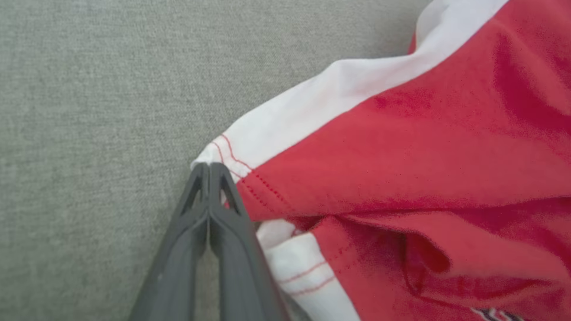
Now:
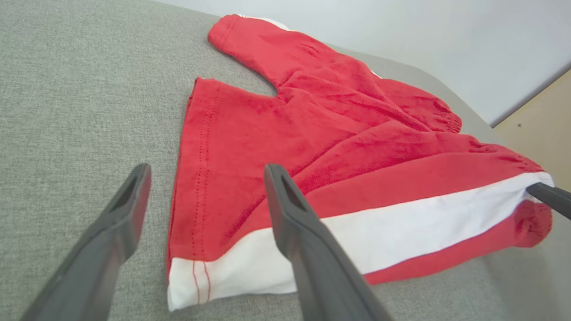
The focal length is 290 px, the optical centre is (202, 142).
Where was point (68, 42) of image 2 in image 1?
out of view
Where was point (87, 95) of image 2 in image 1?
[65, 29]
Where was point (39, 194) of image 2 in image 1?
[6, 183]
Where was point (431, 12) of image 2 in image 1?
out of view
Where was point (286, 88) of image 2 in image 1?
moved
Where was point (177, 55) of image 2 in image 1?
out of view
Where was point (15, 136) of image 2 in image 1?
out of view
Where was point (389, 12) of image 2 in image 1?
out of view
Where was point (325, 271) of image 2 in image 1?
on the gripper
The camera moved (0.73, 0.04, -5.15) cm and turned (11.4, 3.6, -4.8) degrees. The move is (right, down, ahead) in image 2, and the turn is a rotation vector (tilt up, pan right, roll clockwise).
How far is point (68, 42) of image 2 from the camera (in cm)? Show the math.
In image 1: out of view, so can't triangulate
Depth by eye ≈ 20.9 cm
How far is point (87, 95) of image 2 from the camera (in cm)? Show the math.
In image 1: (65, 29)
Lens distortion: small
With the camera's turn undone = (65, 29) rotated by (-11.4, -3.6, 4.8) degrees = (58, 78)
Disparity in x = 58 - 87 = -29 px
Pixels from centre = 58 - 202 = -144 px
Depth = (focal length * move right - pixels from centre * move ahead) / disparity = (290 * 0.73 - (-144) * (-5.15)) / (-29) = (211.7 - 741.6) / (-29) = -529.9 / (-29) = 18.3 cm
